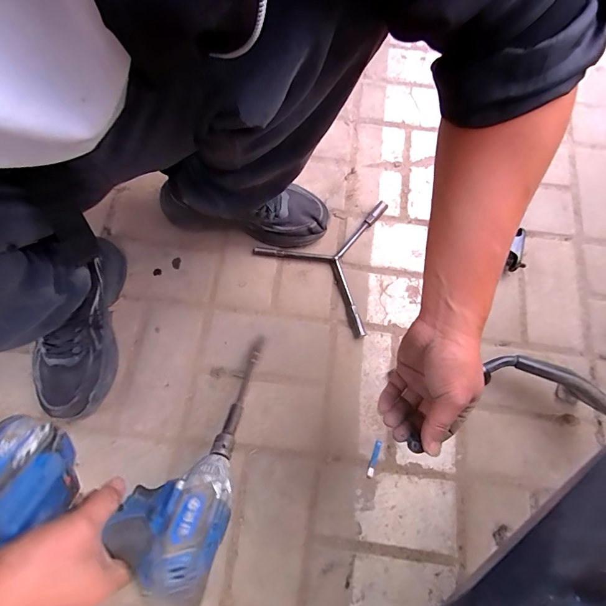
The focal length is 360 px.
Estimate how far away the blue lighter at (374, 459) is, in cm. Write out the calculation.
Edge pixels: (379, 439), (368, 478)
Real size across the view: about 5.6 cm
Size in pixels = sqrt((379 - 368)^2 + (478 - 439)^2) = 41 px
Depth = focal length * real size / size in pixels = 360 * 5.6 / 41 = 49.2 cm
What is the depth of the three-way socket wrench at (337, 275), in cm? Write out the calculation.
Edge pixels: (364, 218), (363, 338)
Real size across the view: about 19.9 cm
Size in pixels = sqrt((364 - 363)^2 + (338 - 218)^2) = 120 px
Depth = focal length * real size / size in pixels = 360 * 19.9 / 120 = 59.7 cm
